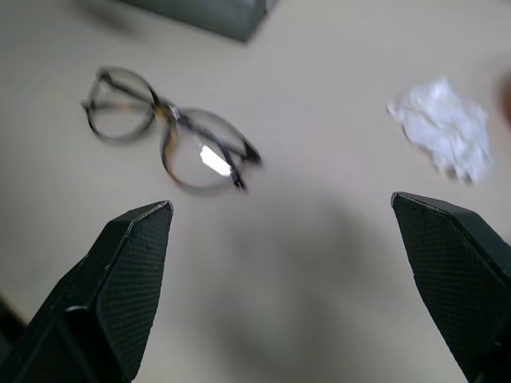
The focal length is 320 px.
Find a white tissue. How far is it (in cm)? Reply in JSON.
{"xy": [444, 124], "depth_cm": 24.7}
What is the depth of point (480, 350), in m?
0.06
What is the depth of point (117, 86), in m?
0.23
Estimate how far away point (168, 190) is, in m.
0.19
